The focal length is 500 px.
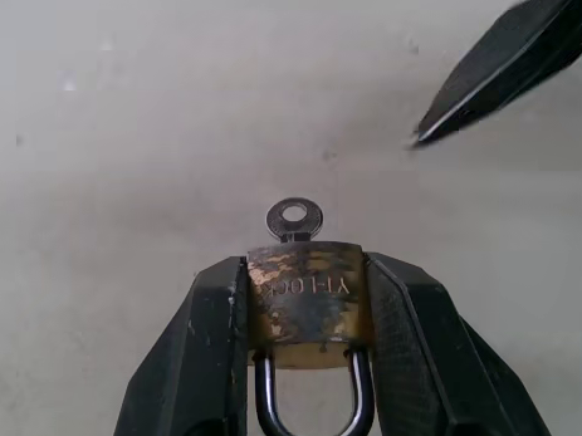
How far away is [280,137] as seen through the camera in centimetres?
17.6

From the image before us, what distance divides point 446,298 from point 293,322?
2.6cm

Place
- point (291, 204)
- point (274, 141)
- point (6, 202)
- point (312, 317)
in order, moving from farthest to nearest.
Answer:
point (274, 141) → point (6, 202) → point (291, 204) → point (312, 317)

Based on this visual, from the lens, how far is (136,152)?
0.166 meters

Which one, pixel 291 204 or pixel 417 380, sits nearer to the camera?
pixel 417 380

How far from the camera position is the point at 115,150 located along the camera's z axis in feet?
0.546

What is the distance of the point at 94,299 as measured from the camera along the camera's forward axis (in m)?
0.126

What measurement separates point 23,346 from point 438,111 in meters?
0.115

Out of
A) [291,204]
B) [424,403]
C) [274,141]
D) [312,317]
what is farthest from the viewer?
[274,141]

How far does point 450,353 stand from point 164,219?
0.332 ft

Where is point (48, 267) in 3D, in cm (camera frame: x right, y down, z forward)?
(-6.7, 1.3, 13.2)

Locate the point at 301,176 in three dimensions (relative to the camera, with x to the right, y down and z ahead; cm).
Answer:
(0.3, -1.3, 16.2)

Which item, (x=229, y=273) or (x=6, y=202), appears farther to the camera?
(x=6, y=202)

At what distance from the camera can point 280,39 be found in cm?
22.4

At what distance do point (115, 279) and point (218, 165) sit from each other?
0.053 m

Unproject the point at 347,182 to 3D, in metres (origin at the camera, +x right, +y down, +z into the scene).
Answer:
(0.018, -0.011, 0.161)

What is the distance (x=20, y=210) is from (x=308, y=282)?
102 mm

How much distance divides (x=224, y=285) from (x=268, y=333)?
1.2 centimetres

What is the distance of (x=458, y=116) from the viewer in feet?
0.380

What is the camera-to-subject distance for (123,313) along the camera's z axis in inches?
4.86

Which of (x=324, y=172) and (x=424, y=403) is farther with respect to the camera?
(x=324, y=172)

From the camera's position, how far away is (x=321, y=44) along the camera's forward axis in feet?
0.728

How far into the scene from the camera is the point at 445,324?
70mm
